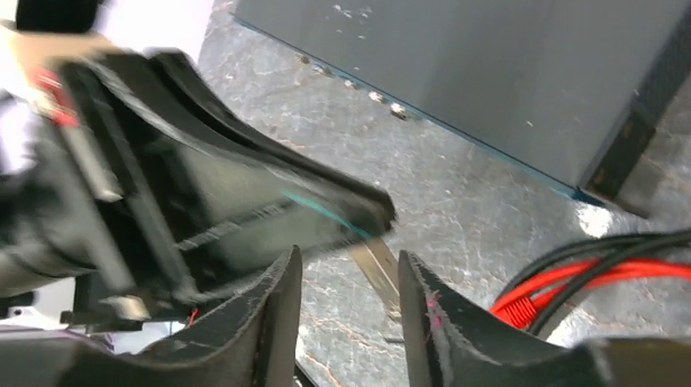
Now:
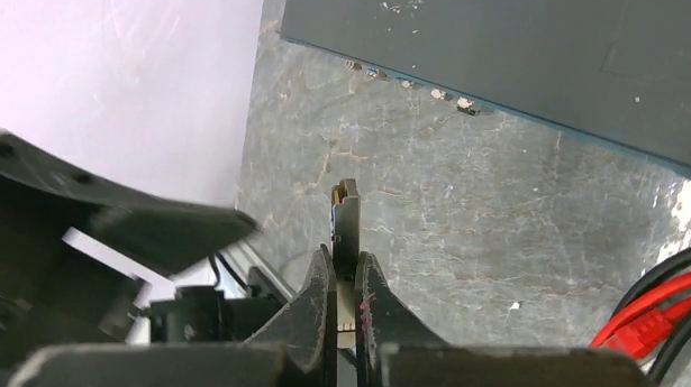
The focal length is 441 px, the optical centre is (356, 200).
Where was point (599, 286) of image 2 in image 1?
[488, 278]
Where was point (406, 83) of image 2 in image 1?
[348, 82]
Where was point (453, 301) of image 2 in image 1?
[366, 285]
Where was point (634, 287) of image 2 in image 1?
[513, 280]
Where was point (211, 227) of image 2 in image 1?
moved
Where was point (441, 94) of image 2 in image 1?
[377, 97]
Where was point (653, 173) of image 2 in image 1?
[539, 187]
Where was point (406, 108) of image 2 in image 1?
[345, 105]
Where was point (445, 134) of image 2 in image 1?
[377, 133]
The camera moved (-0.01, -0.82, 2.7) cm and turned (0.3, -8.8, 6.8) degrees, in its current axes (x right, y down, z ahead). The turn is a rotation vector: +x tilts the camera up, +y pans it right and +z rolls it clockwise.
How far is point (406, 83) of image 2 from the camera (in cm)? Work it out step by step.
In image 1: (348, 82)
Lens distortion: small
With the camera's turn undone = (348, 82) rotated by (-0.3, 8.8, -6.8) degrees = (402, 81)
Disparity in x = 402 - 406 = -4 px, too small to triangulate
Depth by eye ≈ 34.2 cm
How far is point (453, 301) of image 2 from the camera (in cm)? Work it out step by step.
In image 1: (366, 285)
Lens distortion: small
With the camera's turn undone = (366, 285) rotated by (-0.3, 8.8, -6.8) degrees = (445, 283)
Disparity in y = 283 - 301 = -18 px
Pixels from centre = 283 - 200 = 83 px
Depth = (focal length · move down - pixels from centre · move ahead) / disparity = (441 · (-0.82) - 83 · 2.7) / (-18) = (-361.62 - 224.1) / (-18) = -585.72 / (-18) = 32.5 cm
